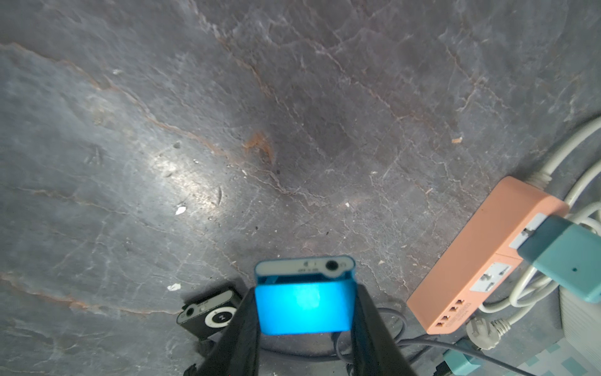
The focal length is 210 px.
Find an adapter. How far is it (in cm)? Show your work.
Pixel: (480, 257)
Edge pixels: (418, 320), (540, 190)
Size in the image = √((540 - 418)² + (320 - 190)²) = 178 px
True size ≈ 15.2 cm
Depth = focal length · true size / size in the image = 210 · 15.2 / 178 = 17.9 cm
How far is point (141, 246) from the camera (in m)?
0.121
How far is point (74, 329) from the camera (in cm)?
13.5
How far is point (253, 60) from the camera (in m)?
0.096
